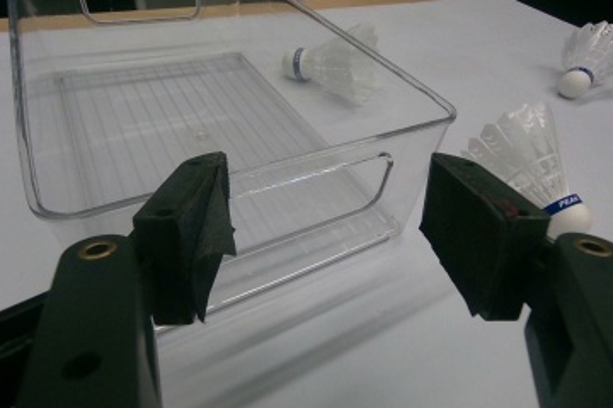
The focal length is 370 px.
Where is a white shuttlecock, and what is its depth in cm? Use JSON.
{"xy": [600, 50], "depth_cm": 36.0}
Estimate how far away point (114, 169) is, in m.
0.224
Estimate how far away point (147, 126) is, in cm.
25.9
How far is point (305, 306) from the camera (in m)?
0.174
